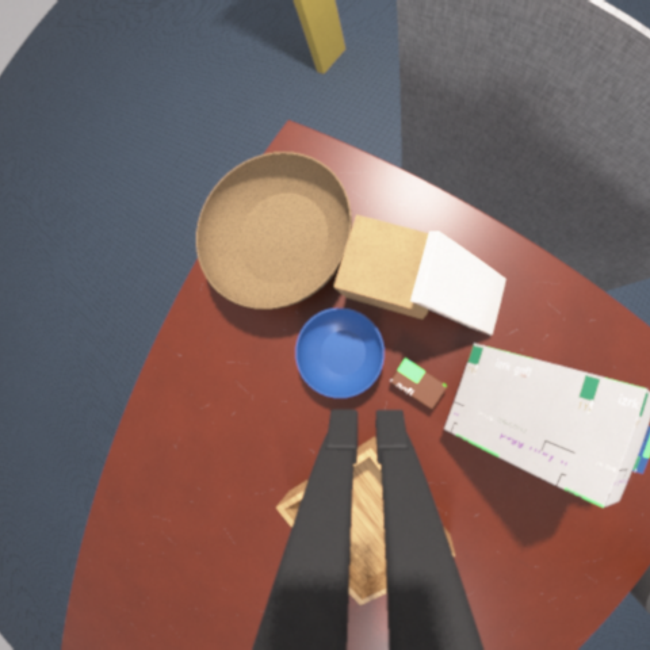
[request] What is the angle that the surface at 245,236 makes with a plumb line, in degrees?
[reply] 89 deg.
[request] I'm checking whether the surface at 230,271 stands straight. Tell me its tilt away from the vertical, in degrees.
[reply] 48 deg.
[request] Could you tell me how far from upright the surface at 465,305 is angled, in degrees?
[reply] 44 deg.
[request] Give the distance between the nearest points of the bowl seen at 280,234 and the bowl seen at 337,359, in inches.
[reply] 0.8 inches.
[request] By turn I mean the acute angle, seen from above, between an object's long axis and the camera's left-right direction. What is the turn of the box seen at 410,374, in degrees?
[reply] 34 deg.
